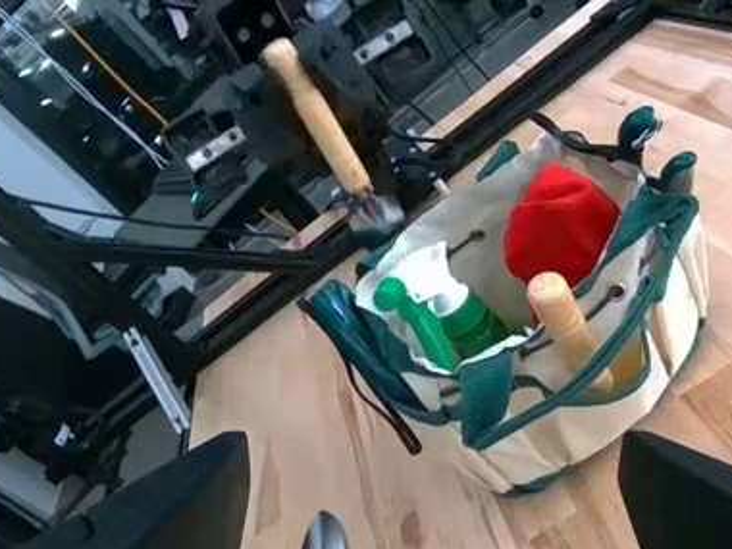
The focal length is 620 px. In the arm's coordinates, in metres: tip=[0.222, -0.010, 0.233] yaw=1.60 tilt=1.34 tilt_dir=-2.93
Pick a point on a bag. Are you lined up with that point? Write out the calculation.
Bag: pixel (576, 428)
Going straight down, the gripper lands: below the image
Offset right in the image ≈ -0.023 m
Offset up in the image ≈ 0.166 m
Image right, in the arm's axes = (cos(yaw), sin(yaw)) = (cos(1.60), sin(1.60)) = (-0.029, 1.000)
Image up, in the arm's axes = (-sin(yaw), cos(yaw)) = (-1.000, -0.029)
Move = offset right * image right + offset up * image up = -0.023 * (-0.029, 1.000) + 0.166 * (-1.000, -0.029) = (-0.165, -0.028) m
New position = tip + move = (0.222, -0.010) + (-0.165, -0.028) = (0.057, -0.038) m
Distance to move = sqrt((-0.165)^2 + (-0.028)^2) = 0.167 m
Lined up (within 0.02 m)? 0.167 >= 0.02, so no
